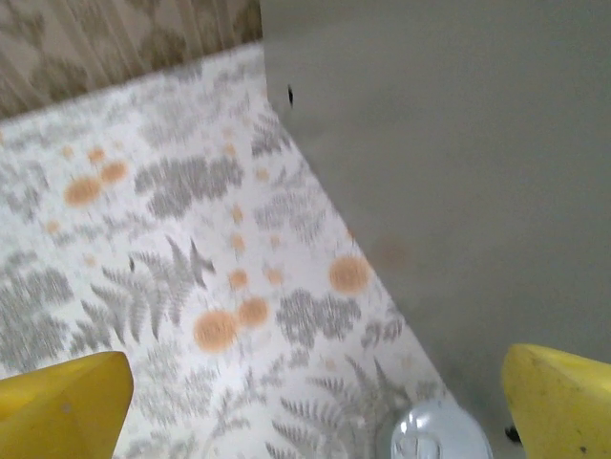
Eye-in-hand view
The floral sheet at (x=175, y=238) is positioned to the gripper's left.
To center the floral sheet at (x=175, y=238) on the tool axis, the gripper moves 0.15m left and 0.12m down.
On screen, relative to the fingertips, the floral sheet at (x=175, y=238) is higher.
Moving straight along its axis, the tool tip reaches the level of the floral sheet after 0.30m.
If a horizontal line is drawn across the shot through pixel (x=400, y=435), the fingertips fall above it.
